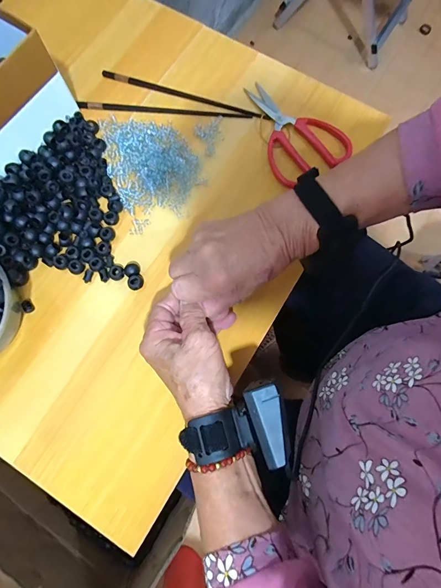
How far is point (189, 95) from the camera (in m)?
0.445
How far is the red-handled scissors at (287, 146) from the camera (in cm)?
43.0
